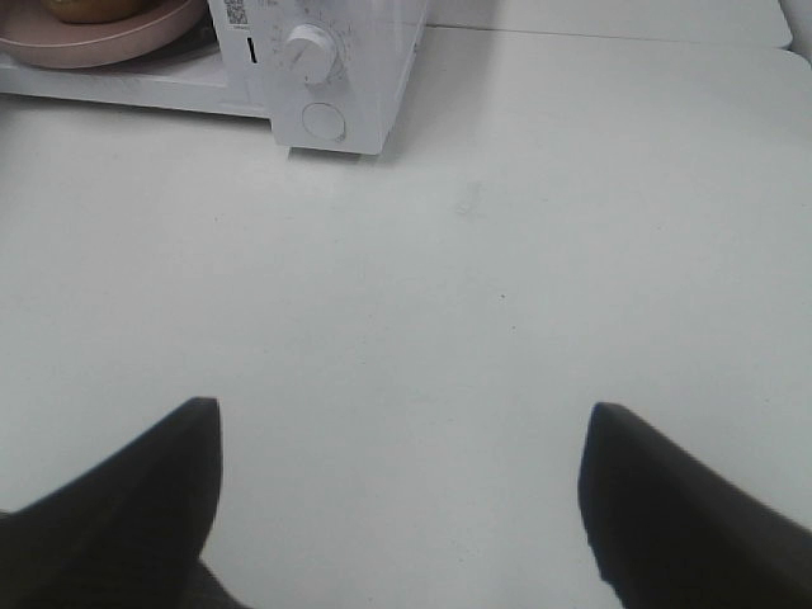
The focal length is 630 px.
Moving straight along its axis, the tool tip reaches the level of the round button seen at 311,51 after 14.5 inches.
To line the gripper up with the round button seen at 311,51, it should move 2.3 inches left and 2.5 inches up.
